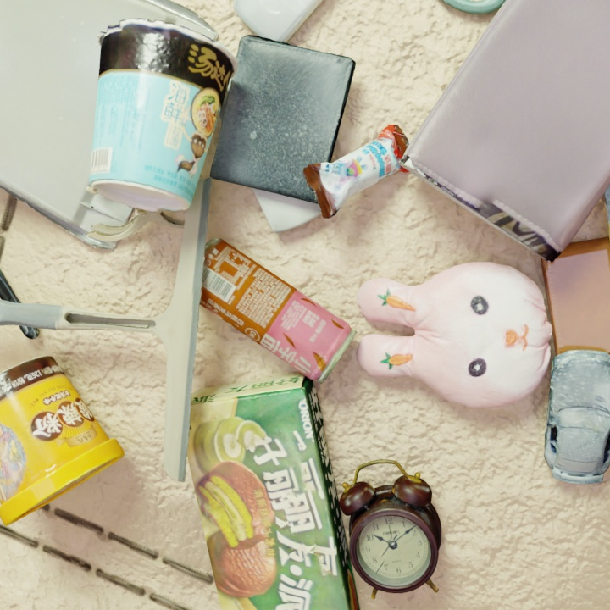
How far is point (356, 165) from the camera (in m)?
0.613
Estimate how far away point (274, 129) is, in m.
0.626
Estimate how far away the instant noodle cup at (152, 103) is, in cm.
60.1
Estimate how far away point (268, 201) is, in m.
0.651
